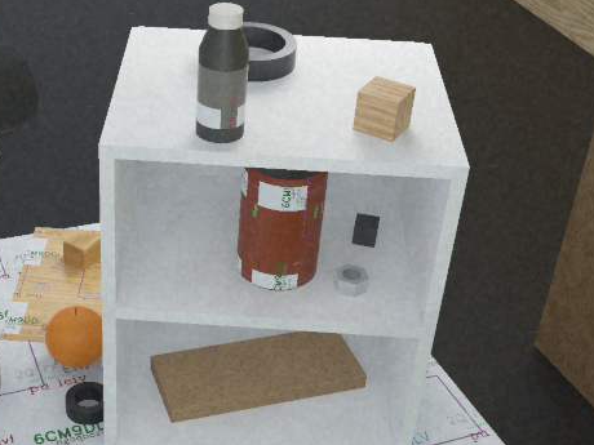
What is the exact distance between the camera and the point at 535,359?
109.32 inches

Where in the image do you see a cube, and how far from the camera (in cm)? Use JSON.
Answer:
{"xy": [384, 108], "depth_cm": 97.6}

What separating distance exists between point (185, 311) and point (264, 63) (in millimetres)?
265

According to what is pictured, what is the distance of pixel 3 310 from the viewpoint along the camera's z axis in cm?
133.8

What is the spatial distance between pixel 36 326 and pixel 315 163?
0.538m

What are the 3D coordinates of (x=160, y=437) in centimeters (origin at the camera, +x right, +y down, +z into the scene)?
(-15.2, 24.2, 115.7)

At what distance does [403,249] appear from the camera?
117.8 centimetres

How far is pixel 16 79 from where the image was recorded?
90.7cm

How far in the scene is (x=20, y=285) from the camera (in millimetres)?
1383

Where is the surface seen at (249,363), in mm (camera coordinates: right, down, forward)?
(-56, 168, 1246)

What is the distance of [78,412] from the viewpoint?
1171 mm

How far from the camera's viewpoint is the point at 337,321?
3.473ft

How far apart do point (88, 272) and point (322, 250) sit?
1.349 feet

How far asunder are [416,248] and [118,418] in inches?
14.85

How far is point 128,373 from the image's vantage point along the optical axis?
4.068 feet

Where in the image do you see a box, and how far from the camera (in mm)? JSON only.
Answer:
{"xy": [255, 373], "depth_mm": 1232}
